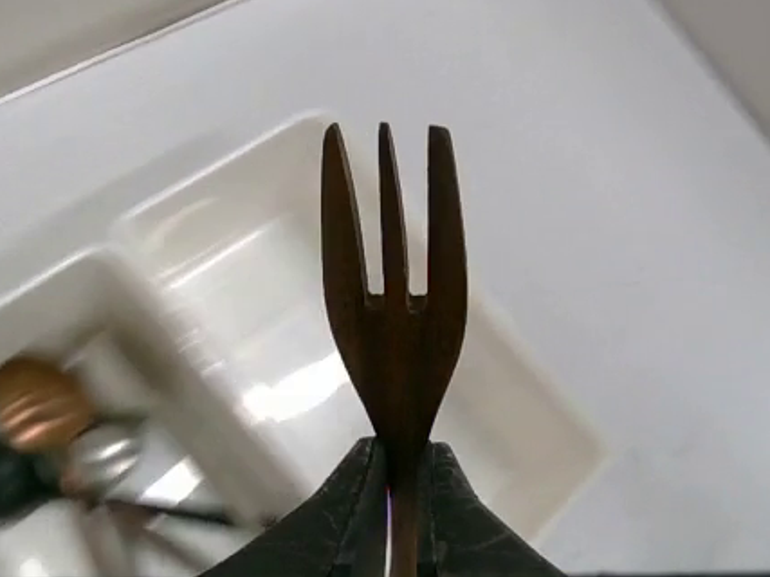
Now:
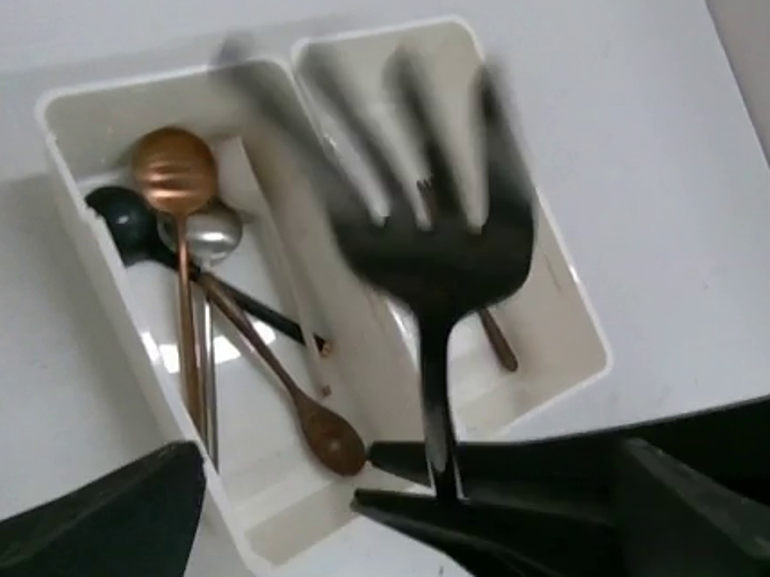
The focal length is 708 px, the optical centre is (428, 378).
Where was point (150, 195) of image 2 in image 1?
[17, 439]
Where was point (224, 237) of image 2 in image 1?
[123, 446]
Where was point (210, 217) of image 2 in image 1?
[102, 431]
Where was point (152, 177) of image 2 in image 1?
[13, 420]
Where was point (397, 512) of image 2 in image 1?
moved
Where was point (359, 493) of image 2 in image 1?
moved
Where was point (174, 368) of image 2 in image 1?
out of view
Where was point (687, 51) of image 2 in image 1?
[613, 29]
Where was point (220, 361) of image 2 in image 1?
out of view
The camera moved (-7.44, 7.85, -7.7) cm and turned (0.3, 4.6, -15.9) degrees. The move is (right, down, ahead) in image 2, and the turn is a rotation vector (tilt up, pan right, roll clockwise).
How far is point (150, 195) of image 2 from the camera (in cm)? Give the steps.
Same point in image 1: (17, 439)
Lens distortion: small
With the camera's turn undone = (17, 439) rotated by (-0.3, -4.6, 15.9) degrees = (-64, 317)
Parallax in x = -64 − 150 = -214 px
Pixels from centre = -64 − 428 = -492 px
Depth = (focal length × move right − pixels from centre × move ahead) ÷ parallax = (708 × (-7.44) − (-492) × (-7.7)) ÷ (-214) = (-5267.52 − 3788.4) ÷ (-214) = -9055.92 ÷ (-214) = 42.3 cm
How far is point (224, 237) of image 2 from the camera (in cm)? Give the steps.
Same point in image 1: (123, 446)
Lens distortion: small
With the camera's turn undone = (123, 446) rotated by (-0.3, -4.6, 15.9) degrees = (46, 355)
Parallax in x = 46 − 224 = -178 px
Pixels from centre = 46 − 428 = -382 px
Depth = (focal length × move right − pixels from centre × move ahead) ÷ parallax = (708 × (-7.44) − (-382) × (-7.7)) ÷ (-178) = (-5267.52 − 2941.4) ÷ (-178) = -8208.92 ÷ (-178) = 46.1 cm
